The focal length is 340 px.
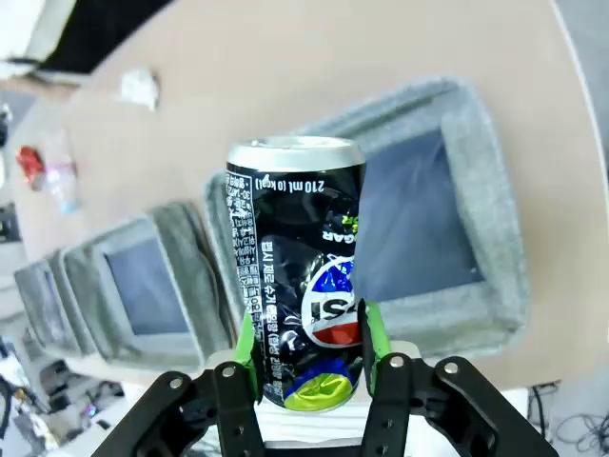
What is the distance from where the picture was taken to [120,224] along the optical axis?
1.360ft

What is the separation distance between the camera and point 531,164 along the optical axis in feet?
0.916

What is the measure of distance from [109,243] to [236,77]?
1.166 ft

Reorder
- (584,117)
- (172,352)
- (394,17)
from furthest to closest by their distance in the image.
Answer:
(172,352) → (394,17) → (584,117)

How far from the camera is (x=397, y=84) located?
1.040ft

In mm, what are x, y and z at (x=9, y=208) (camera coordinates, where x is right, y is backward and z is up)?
(-2882, -2543, 266)

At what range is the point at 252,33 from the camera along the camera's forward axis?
0.365 metres

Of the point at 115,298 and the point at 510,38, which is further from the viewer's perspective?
the point at 115,298

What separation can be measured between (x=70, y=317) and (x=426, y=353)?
0.623 m

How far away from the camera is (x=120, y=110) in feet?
1.580

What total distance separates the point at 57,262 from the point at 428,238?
64.1 cm

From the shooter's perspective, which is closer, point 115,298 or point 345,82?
point 345,82

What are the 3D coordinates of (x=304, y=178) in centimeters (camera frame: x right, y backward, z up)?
(0.1, -10.0, 1.7)

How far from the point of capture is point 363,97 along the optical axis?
334mm

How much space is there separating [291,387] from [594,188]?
335 millimetres

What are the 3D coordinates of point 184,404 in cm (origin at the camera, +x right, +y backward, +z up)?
(-3.7, -9.5, -5.2)

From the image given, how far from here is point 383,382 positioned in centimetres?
9.2

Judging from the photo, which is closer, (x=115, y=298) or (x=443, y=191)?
(x=443, y=191)

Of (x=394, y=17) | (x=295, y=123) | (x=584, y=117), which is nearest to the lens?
(x=584, y=117)

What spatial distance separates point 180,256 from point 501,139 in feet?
1.252

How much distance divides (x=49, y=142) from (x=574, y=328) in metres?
0.885

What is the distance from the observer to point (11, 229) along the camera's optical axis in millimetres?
2564

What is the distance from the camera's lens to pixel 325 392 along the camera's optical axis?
0.127 m
